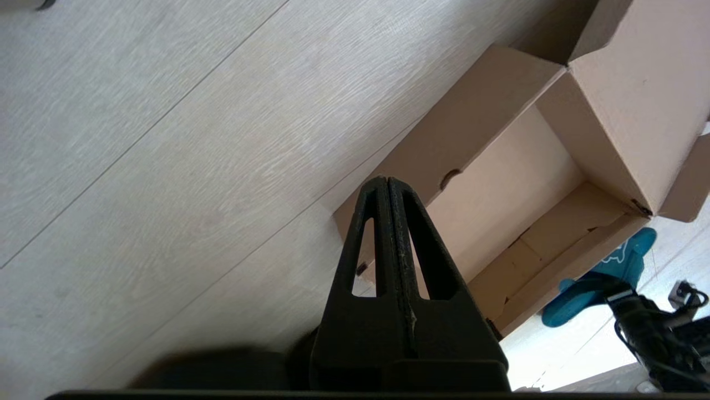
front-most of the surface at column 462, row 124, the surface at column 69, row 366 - the surface at column 462, row 124
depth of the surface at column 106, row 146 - 15.2 inches
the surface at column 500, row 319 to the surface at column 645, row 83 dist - 15.2 inches
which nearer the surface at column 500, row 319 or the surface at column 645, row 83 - the surface at column 645, row 83
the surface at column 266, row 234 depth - 19.6 inches
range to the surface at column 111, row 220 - 16.9 inches
